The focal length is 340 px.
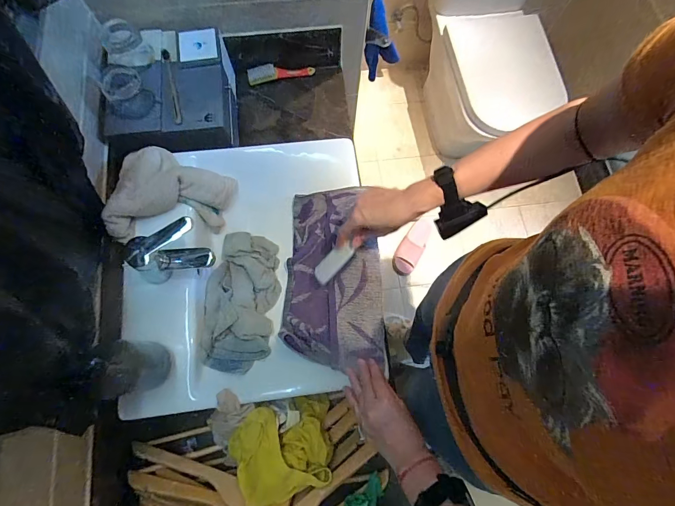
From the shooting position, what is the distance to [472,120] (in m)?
1.055

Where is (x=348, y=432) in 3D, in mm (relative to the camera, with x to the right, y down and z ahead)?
(20, 322, 612)

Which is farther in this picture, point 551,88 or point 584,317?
point 551,88

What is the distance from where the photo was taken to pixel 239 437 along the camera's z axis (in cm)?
53.0

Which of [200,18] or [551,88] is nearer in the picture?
[200,18]

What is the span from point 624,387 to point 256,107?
82.4cm

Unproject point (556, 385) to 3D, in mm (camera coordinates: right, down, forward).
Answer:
(136, 82, 212)

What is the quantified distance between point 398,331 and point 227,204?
0.798 m

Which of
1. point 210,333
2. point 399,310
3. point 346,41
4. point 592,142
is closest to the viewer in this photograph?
point 592,142

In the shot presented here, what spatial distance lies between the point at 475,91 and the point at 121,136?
1288 mm

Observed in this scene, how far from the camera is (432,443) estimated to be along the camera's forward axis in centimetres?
54.4

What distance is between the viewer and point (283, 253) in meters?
0.697

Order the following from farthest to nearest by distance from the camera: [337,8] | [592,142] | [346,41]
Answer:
[346,41]
[337,8]
[592,142]

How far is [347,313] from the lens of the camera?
0.580 meters

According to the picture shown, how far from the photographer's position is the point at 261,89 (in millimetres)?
824

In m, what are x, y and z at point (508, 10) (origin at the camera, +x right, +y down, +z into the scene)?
(0.609, -0.867, 1.219)

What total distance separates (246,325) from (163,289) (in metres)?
0.150

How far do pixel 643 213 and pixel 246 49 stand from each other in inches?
32.28

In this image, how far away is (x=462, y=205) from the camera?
46.5 cm

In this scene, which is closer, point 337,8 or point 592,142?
point 592,142

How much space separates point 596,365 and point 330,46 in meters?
0.836

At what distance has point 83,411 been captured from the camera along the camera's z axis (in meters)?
0.411

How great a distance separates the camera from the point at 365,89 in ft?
5.078
